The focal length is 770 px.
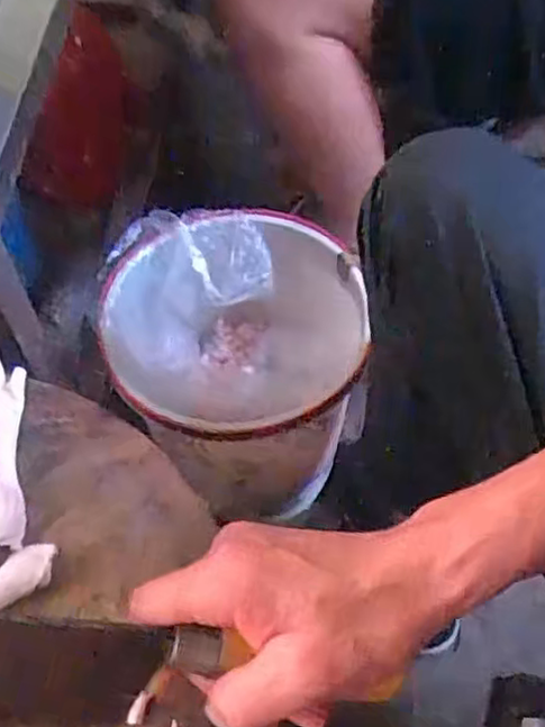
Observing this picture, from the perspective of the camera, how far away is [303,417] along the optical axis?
62.2cm

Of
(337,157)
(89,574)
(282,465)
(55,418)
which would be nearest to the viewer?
(89,574)

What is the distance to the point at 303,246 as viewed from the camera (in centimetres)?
73.7

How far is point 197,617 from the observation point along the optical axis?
11.13 inches

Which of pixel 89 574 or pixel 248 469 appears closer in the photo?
pixel 89 574

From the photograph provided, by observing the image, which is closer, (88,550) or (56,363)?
(88,550)

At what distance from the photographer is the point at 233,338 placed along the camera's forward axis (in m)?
0.826

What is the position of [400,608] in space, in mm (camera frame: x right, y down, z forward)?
(48, 91, 280)

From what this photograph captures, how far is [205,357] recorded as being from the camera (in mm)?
806

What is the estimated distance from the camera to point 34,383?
0.510m

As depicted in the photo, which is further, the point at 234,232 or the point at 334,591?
the point at 234,232

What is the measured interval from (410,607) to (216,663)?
0.255ft

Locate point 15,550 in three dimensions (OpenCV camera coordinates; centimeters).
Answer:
(-15.4, 11.1, 44.9)

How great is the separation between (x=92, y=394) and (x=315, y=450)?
0.201 m

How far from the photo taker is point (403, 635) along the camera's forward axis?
10.95 inches

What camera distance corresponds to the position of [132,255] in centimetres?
71.9

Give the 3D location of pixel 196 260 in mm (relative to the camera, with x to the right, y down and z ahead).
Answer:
(-70, -93, 713)

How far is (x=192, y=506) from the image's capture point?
1.504 ft

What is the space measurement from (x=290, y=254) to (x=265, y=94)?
0.165 metres

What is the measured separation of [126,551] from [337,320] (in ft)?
1.180

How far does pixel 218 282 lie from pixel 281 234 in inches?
2.95

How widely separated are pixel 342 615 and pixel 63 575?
226 mm

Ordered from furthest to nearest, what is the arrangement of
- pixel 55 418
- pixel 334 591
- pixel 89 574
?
pixel 55 418 → pixel 89 574 → pixel 334 591
